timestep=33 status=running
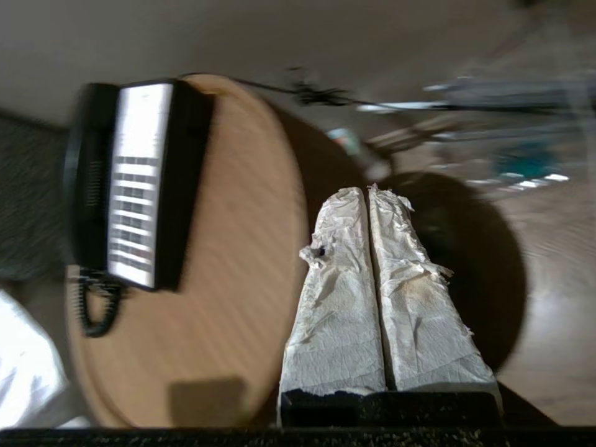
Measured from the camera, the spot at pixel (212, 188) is 40 cm away.
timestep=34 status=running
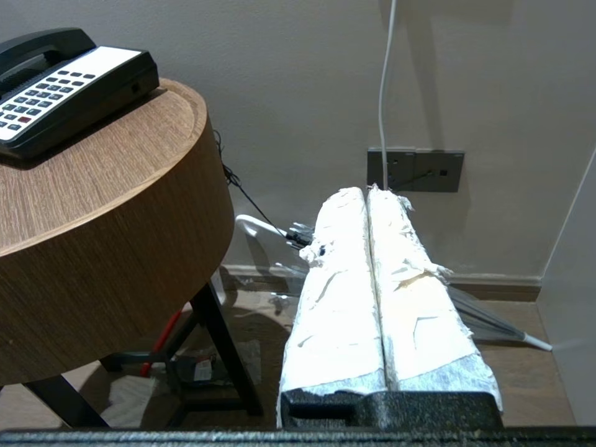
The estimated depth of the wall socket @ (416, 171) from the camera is 73 cm.
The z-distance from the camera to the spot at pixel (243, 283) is 104 cm.
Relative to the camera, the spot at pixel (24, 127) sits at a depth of 42 cm.
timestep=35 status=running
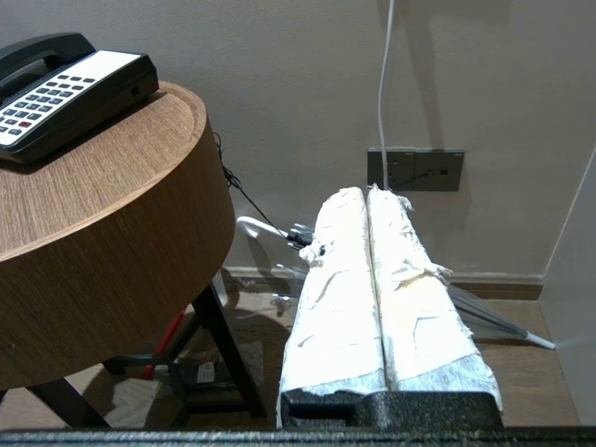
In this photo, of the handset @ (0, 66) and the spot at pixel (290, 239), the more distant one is the spot at pixel (290, 239).
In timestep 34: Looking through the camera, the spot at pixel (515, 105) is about 62 cm away.
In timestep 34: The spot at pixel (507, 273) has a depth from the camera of 89 cm.
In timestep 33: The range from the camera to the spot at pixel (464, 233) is 79 cm.
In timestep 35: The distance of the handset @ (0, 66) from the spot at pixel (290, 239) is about 55 cm.
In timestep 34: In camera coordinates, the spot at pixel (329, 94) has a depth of 67 cm.
